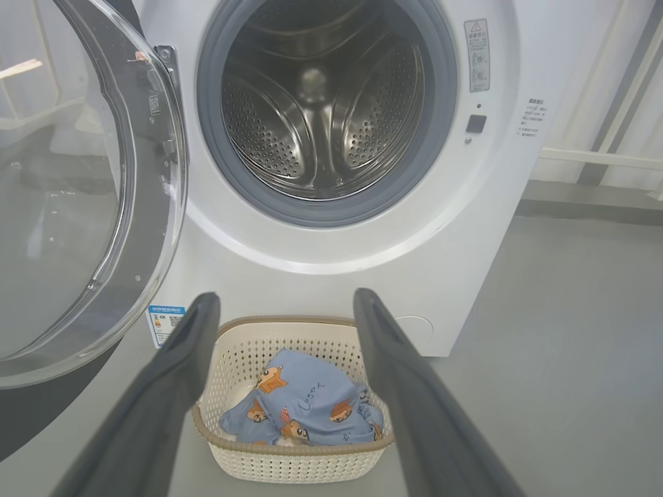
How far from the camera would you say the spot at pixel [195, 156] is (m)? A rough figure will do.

0.44 m

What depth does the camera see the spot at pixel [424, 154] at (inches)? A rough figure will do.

19 in

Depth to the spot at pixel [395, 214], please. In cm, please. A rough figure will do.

53 cm

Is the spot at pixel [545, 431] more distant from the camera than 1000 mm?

no

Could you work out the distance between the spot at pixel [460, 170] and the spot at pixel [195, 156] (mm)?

370 mm

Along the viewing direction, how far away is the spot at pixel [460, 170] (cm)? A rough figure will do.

50 cm

